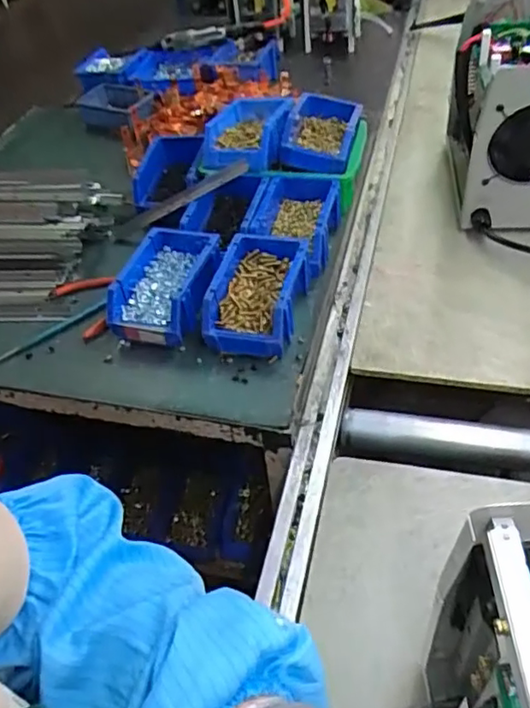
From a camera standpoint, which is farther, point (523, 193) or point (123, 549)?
point (523, 193)

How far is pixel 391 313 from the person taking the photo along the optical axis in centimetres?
77.5

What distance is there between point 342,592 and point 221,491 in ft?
1.717

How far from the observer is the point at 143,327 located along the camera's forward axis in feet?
2.384

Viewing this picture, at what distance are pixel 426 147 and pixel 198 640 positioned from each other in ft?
3.199

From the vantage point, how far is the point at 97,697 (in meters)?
0.276

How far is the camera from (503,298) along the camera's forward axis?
2.553 feet

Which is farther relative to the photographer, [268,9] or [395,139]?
[268,9]

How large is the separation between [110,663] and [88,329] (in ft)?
1.833

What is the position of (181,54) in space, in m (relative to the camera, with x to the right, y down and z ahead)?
(-0.194, -0.699, 1.385)

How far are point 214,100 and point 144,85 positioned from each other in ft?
0.664

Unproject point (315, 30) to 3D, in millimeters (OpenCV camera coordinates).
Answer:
(119, -763, 1395)

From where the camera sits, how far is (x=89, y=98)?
4.539 ft

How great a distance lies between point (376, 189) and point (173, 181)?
343 millimetres

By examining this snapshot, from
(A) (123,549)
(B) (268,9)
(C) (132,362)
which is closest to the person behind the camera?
(A) (123,549)

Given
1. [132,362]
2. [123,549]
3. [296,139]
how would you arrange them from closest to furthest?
[123,549] < [132,362] < [296,139]

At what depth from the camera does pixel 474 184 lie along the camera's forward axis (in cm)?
79.9

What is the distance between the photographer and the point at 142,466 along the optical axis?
3.436 ft

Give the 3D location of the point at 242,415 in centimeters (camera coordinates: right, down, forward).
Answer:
(-2.5, 6.9, 65.3)

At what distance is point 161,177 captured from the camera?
40.09 inches

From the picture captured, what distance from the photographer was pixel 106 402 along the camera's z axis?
0.694 m

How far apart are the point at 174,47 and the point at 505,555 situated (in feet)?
4.489
